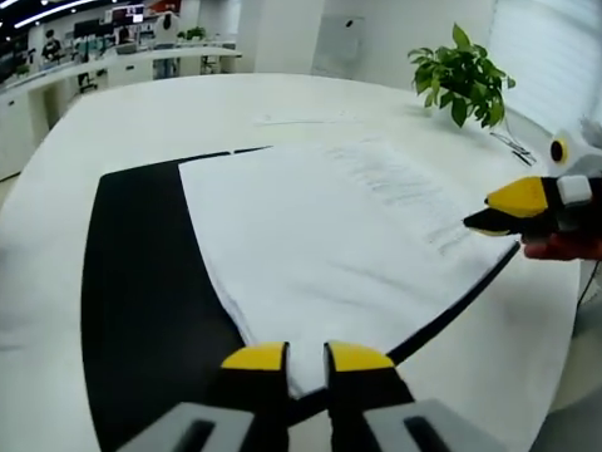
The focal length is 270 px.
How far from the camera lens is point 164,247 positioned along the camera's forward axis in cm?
20.4

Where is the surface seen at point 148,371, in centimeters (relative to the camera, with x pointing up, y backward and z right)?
(-9.0, -12.5, -9.4)

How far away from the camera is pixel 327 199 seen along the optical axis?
0.926ft

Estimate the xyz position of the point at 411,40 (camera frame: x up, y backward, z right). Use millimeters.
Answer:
(1966, -2125, 1173)

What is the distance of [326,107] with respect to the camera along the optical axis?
2.033 ft

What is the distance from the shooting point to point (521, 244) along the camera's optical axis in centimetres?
29.2

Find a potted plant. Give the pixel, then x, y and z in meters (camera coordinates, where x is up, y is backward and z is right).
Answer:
[459,77], at (0.481, -0.645, 0.514)

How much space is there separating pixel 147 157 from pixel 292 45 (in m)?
2.85

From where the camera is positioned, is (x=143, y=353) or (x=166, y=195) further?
(x=166, y=195)

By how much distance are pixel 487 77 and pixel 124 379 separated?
1.09 meters

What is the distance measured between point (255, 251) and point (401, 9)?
10.583 feet

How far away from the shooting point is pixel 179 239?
214 millimetres

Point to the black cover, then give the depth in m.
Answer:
(142, 283), 0.173 m

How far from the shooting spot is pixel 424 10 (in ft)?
6.07

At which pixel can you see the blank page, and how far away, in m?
[316,234], 0.238 m

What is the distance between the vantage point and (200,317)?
163 millimetres

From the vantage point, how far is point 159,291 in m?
0.17

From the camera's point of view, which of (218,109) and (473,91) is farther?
(473,91)

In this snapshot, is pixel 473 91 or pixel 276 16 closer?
pixel 473 91

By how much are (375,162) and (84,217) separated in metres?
0.38
